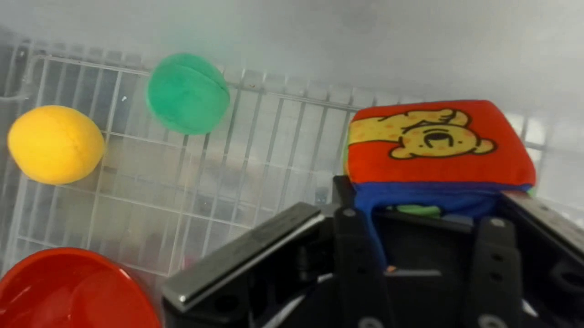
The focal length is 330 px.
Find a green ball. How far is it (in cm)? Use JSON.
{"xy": [188, 94], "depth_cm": 25.0}
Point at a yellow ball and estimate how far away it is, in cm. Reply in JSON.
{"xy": [56, 145], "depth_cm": 26.1}
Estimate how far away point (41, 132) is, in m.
0.26
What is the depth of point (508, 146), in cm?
13.1
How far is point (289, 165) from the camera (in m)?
0.30
